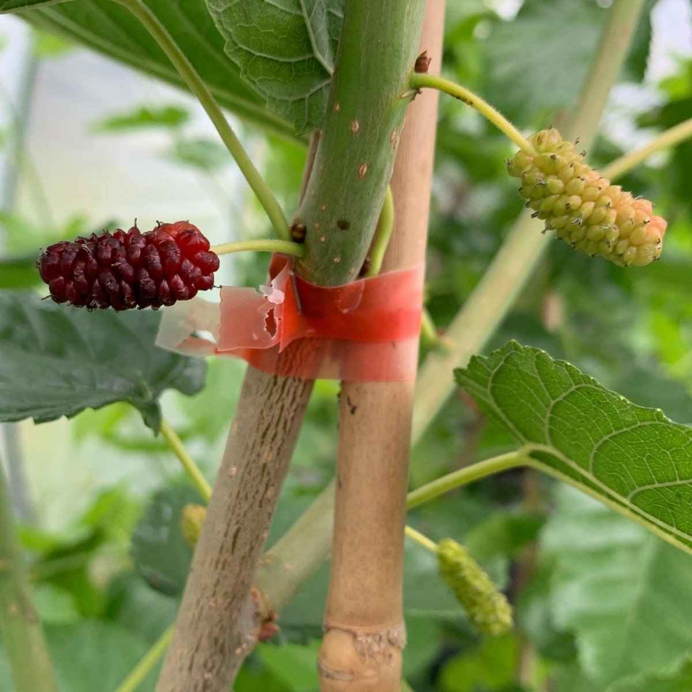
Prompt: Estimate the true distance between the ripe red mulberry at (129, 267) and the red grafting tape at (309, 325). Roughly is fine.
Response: 4 centimeters

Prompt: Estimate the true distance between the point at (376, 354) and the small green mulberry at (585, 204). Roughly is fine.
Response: 5 centimeters

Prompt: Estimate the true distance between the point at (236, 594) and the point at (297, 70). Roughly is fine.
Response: 9 centimeters

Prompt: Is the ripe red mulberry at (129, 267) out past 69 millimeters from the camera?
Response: yes

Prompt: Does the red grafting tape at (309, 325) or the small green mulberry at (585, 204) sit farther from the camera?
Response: the red grafting tape

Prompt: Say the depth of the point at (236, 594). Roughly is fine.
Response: 18 centimeters

